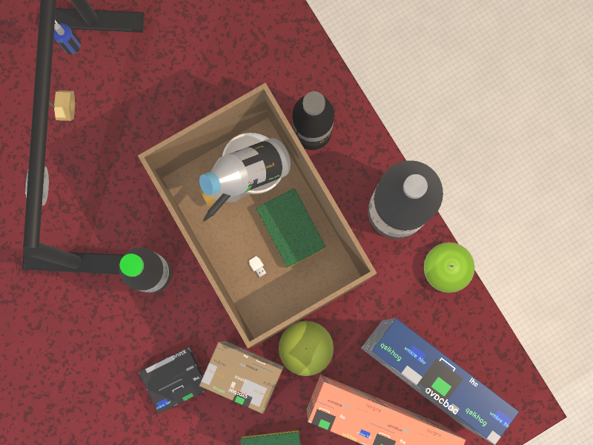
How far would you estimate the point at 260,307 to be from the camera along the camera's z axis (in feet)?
6.043

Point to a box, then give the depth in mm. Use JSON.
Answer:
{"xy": [173, 380], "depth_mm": 1807}

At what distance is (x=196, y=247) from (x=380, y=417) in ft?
1.141

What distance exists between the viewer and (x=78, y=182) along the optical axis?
1864 millimetres

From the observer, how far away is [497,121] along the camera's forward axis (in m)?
2.606

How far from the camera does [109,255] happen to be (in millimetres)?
1841

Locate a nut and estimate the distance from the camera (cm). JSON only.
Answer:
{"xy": [64, 105], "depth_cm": 163.7}

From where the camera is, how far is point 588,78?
261.3cm

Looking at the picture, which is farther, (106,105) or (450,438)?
(106,105)

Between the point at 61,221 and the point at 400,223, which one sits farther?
the point at 61,221

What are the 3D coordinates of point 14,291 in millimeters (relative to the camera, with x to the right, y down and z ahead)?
(-430, 104, 1849)

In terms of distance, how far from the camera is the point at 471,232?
2584 millimetres

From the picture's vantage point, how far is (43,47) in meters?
1.553

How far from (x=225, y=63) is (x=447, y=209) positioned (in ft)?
2.815

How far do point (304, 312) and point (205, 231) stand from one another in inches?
11.52

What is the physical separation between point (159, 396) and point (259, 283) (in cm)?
22.5

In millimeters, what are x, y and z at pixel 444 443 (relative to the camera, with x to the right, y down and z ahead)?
(188, 282, 1546)

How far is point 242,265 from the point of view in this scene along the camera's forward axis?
1.848 metres

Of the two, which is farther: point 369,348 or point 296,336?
point 296,336
